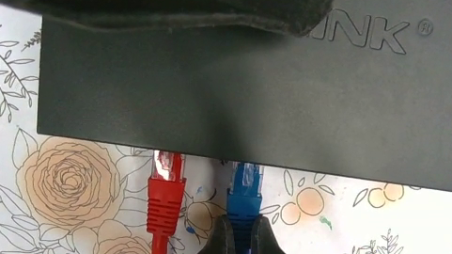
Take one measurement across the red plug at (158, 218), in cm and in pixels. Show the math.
Real size ≈ 1.1 cm
Edge pixels: (147, 216), (176, 222)
Size in pixels = √((176 - 147)² + (222 - 216)²) = 30 px
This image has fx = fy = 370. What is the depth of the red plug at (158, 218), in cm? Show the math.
Distance from the camera = focal length × real size / size in pixels = 370 × 1.1 / 30 = 13.6 cm
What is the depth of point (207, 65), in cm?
12.0
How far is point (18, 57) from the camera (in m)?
0.139
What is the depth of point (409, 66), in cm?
12.4
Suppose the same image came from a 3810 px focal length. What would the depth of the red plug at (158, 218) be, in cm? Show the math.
Distance from the camera = focal length × real size / size in pixels = 3810 × 1.1 / 30 = 139.7 cm
